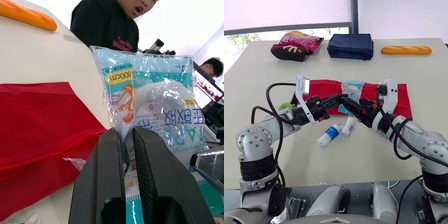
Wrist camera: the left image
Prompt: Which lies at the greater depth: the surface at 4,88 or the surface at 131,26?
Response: the surface at 131,26

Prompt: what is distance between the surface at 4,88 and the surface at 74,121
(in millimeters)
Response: 108 millimetres

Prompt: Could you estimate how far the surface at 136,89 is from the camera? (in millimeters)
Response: 112 millimetres

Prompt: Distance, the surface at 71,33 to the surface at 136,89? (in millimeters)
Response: 757 millimetres

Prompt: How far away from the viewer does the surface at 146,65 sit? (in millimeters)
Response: 118 millimetres

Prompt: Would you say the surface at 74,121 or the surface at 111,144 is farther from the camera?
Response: the surface at 74,121

